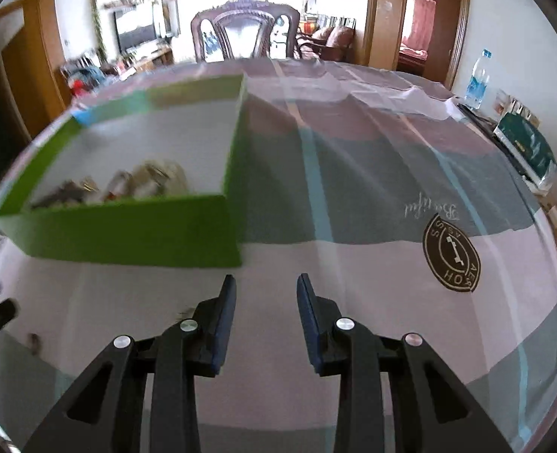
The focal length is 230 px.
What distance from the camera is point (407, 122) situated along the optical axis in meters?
0.323

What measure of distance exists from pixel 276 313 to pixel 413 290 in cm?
10.6

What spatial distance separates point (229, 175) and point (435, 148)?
0.325 m

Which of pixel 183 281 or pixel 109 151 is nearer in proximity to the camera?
pixel 183 281

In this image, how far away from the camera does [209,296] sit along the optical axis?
15.0 centimetres

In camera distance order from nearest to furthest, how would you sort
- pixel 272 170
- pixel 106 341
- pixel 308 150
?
pixel 106 341 → pixel 272 170 → pixel 308 150

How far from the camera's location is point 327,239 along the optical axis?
179mm

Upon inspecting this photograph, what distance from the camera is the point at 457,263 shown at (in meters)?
0.162

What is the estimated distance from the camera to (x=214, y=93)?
0.239 meters

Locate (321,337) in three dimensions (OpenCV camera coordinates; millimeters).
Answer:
(16, 39, 75)

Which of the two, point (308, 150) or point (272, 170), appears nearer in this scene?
point (272, 170)

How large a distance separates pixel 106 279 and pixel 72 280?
0.152 ft

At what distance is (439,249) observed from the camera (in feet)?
0.563

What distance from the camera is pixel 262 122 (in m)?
0.289

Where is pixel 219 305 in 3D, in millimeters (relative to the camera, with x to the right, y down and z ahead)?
(-25, 33, 92)

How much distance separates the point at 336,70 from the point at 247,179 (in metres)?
0.490

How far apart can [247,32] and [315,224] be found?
0.938 m

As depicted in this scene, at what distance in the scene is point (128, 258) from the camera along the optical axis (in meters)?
0.148

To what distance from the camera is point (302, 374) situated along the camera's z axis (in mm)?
120

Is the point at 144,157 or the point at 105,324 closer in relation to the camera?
the point at 105,324

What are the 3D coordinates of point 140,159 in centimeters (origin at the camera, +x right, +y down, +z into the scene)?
(-16.9, -8.2, 23.9)

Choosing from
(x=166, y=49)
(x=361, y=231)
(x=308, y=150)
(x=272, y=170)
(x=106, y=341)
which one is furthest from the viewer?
(x=166, y=49)

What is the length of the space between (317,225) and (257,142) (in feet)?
0.437
